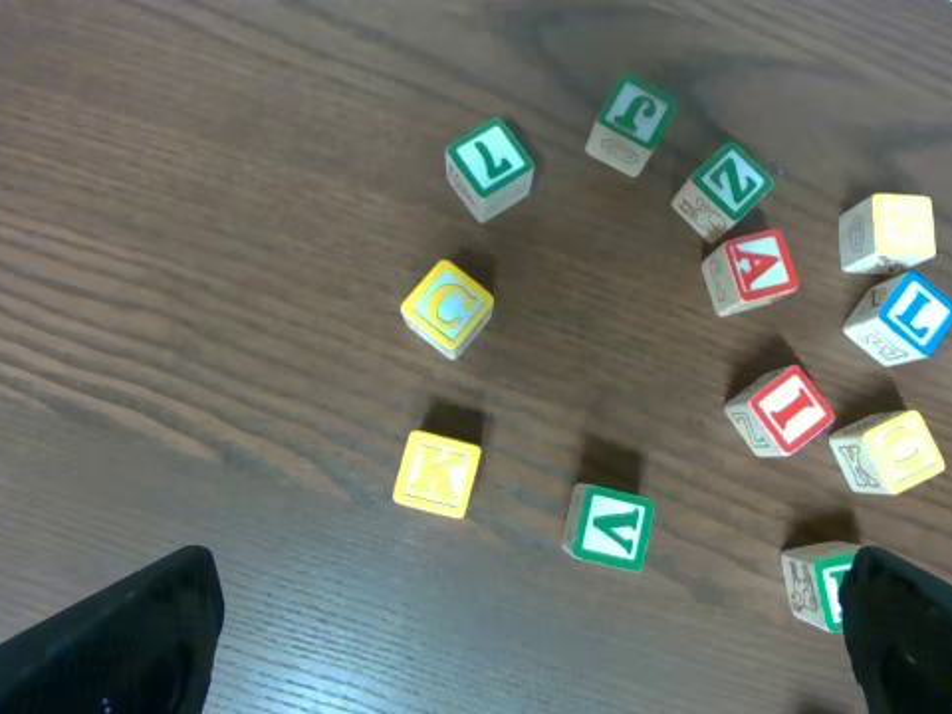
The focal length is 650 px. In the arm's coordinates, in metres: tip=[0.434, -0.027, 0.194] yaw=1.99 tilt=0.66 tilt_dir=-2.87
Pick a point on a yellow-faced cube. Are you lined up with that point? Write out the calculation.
Yellow-faced cube: pixel (439, 459)
Spot straight below the gripper: (474, 516)
Gap right in the picture ≈ -0.016 m
Gap up in the picture ≈ 0.023 m
Picture right, in the arm's axes = (cos(yaw), sin(yaw)) = (cos(1.99), sin(1.99)) = (-0.407, 0.913)
Picture up, in the arm's axes = (-sin(yaw), cos(yaw)) = (-0.913, -0.407)
Move = gap right × picture right + gap up × picture up = -0.016 × (-0.407, 0.913) + 0.023 × (-0.913, -0.407) = (-0.014, -0.024) m
Target = tip + move = (0.434, -0.027) + (-0.014, -0.024) = (0.420, -0.051) m
Length of the move = √((-0.014)² + (-0.024)²) = 0.028 m
Lined up (within 0.02 m)? 0.028 ≥ 0.02, so no
